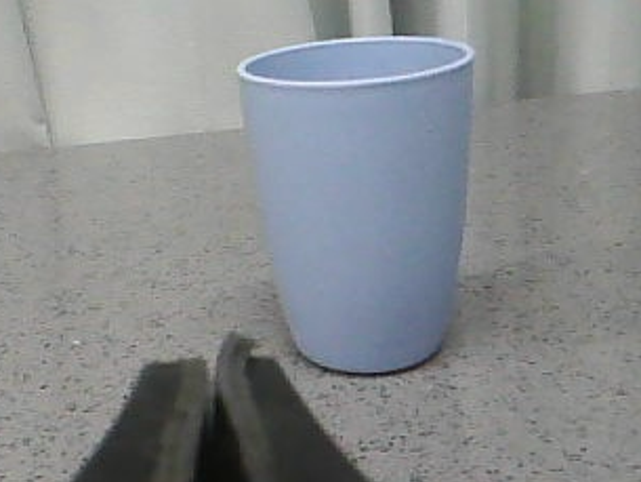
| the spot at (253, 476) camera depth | 9 cm. |
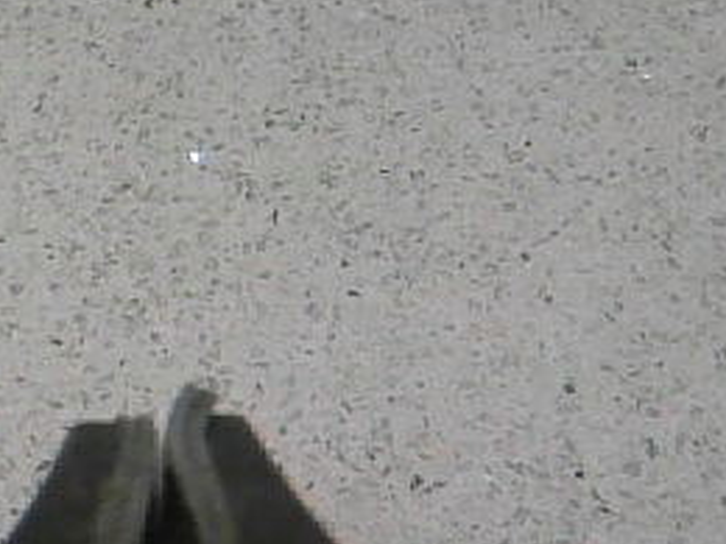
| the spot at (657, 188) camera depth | 34 cm. |
